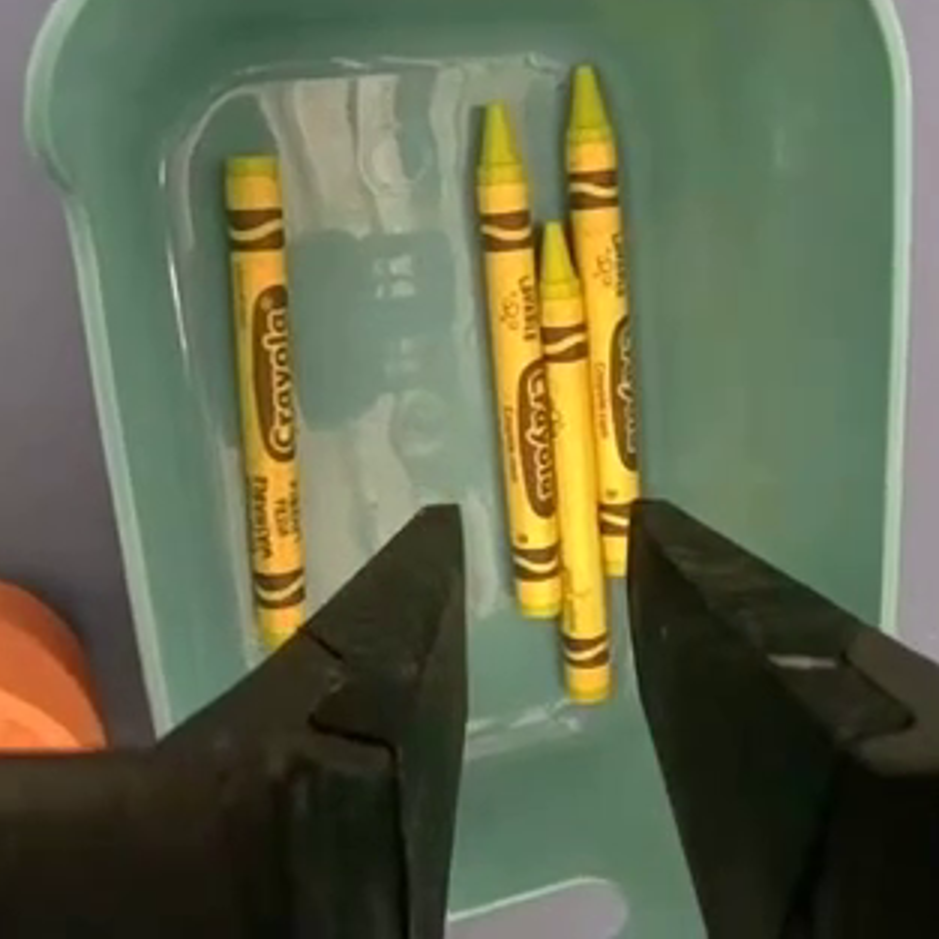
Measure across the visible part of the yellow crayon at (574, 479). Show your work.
Real size ≈ 8.9 cm
Opposite edges: (559, 226), (588, 699)
Apparent size = √((588 − 559)² + (699 − 226)²) = 474 px
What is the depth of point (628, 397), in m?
0.17
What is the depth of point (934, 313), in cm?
20.0
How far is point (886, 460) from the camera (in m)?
0.13
